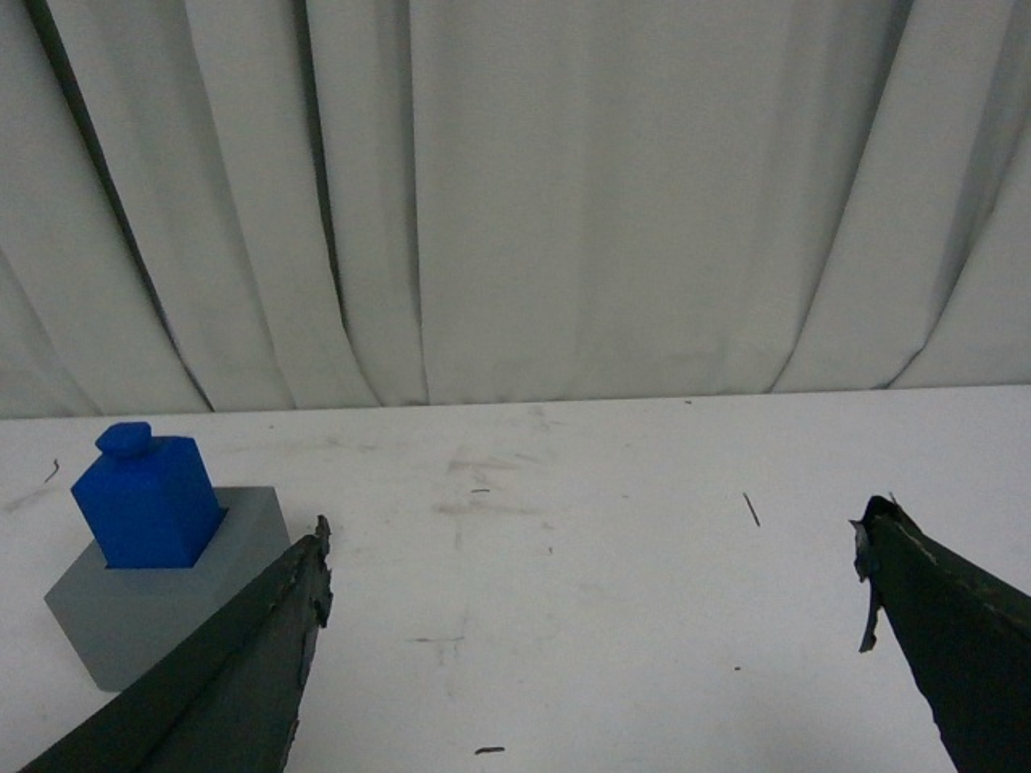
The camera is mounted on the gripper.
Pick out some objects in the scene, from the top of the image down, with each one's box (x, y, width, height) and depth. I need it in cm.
1. gray curtain: [0, 0, 1031, 417]; 49.9 cm
2. blue bottle: [71, 422, 153, 146]; 32.1 cm
3. gray block: [45, 486, 245, 205]; 33.8 cm

